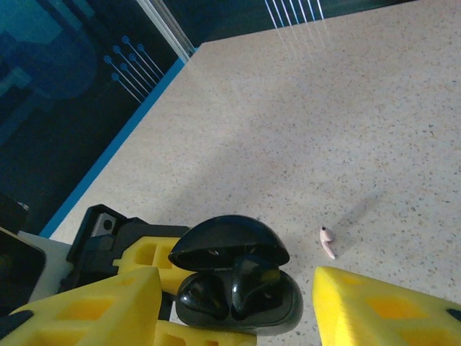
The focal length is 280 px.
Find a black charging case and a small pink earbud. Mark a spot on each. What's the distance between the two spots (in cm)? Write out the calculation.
Black charging case: at (248, 322), depth ≈ 9.8 cm
Small pink earbud: at (328, 241), depth ≈ 29.0 cm
Offset in the image plane ≈ 9.5 cm
Depth offset = 29.0 - 9.8 = 19.2 cm
Distance = √(offset in the image plane² + depth offset²) = √(9.5² + 19.2²) = 21.4 cm
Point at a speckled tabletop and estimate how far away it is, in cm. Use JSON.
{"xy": [324, 108], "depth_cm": 40.8}
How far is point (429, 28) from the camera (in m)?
0.394
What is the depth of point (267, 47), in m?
0.594
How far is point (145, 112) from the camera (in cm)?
75.7
